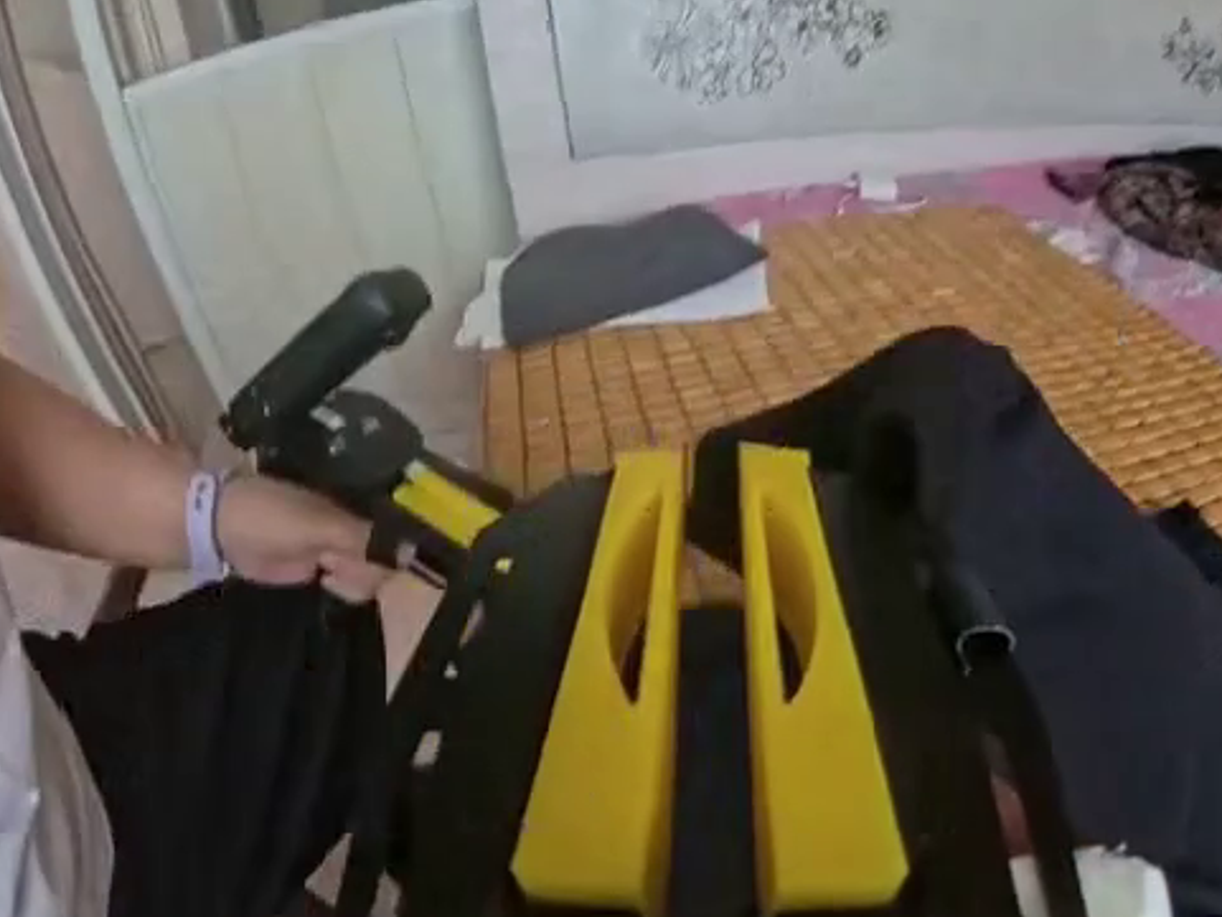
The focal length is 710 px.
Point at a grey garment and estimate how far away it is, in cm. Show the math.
Location: (572, 278)
Endpoints: (500, 301), (734, 231)
Span in the image = sqrt((734 - 500)^2 + (301 - 231)^2) = 244 px
Real span: about 33.3 cm
Distance = focal length * real span / span in the image = 710 * 33.3 / 244 = 96.9 cm
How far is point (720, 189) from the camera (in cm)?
121.2
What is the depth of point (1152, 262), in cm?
97.4
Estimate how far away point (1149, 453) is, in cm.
64.2
